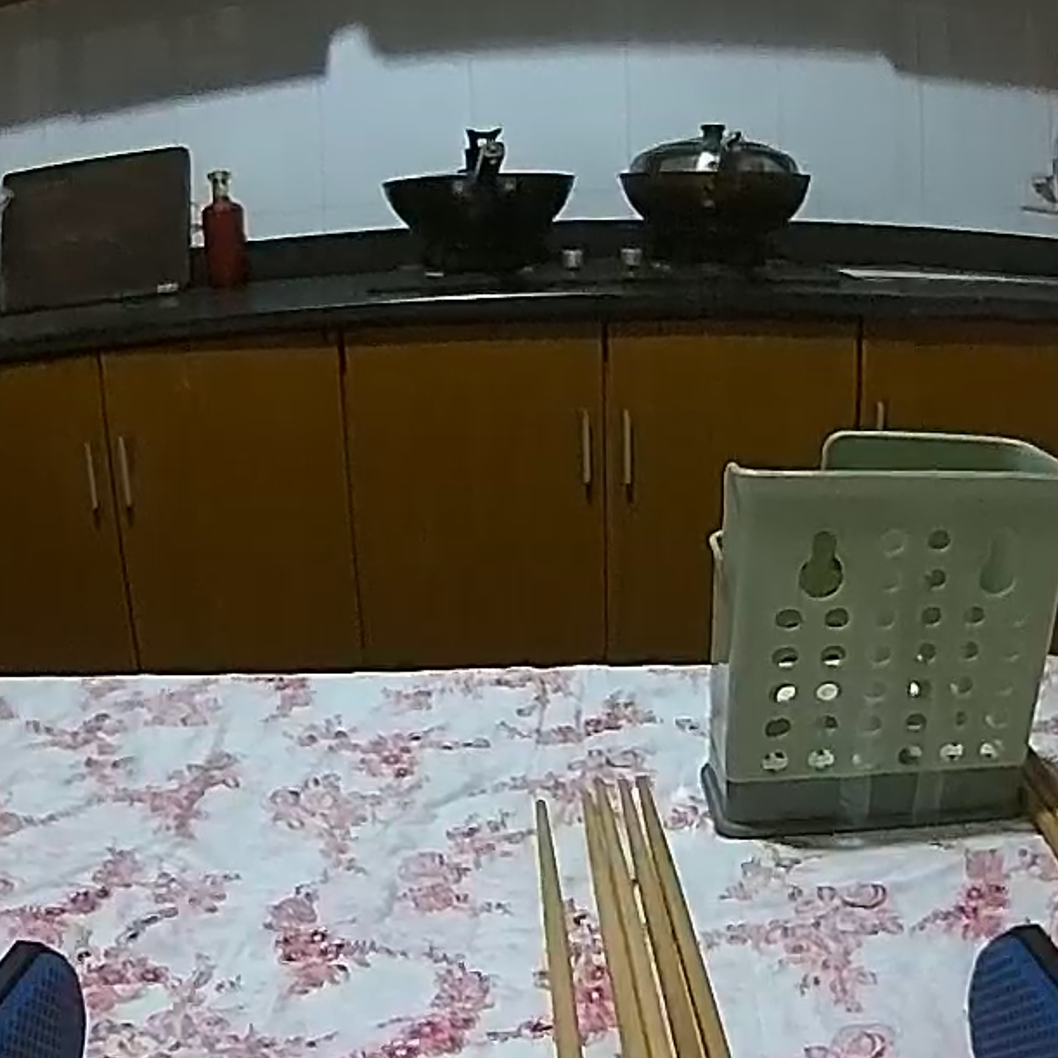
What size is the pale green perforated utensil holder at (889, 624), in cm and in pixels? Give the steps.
Actual size ≈ 15.7 cm
Opposite edges: (886, 828), (900, 432)
Apparent size = √((900 − 886)² + (828 − 432)²) = 396 px
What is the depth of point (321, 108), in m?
1.873
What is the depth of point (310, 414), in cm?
152.2
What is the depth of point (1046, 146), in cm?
186.3
